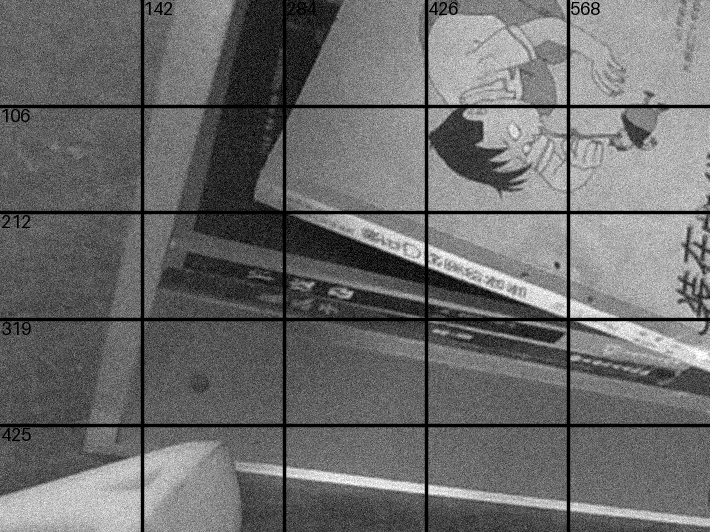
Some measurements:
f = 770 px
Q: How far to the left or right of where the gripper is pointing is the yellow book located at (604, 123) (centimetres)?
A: 4.3 cm right.
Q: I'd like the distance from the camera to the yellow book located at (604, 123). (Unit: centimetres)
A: 26.4 cm.
